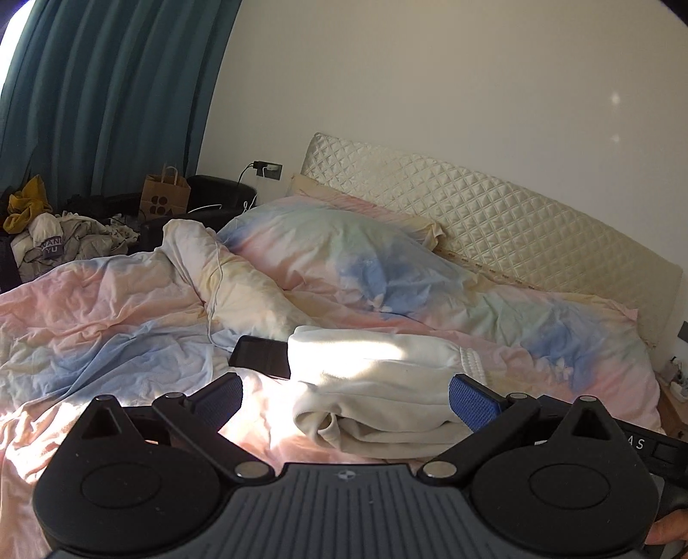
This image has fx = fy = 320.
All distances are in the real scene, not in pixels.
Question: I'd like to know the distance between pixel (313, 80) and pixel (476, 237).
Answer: 1.140 meters

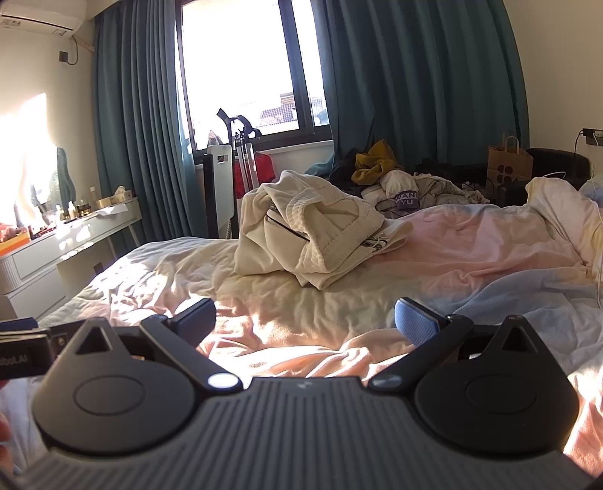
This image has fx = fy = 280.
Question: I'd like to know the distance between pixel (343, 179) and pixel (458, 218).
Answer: 0.801 meters

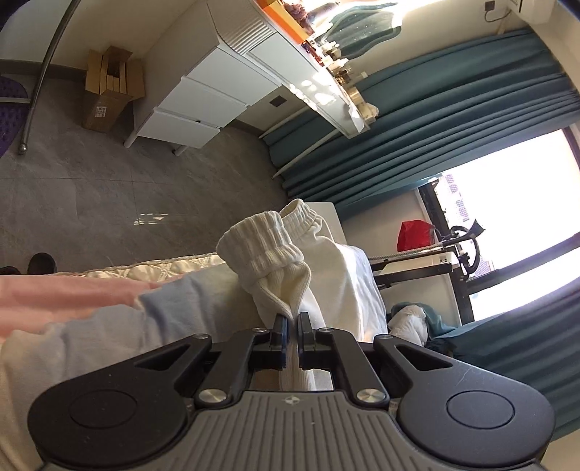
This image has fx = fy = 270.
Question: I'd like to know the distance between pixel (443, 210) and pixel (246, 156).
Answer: 1.404 meters

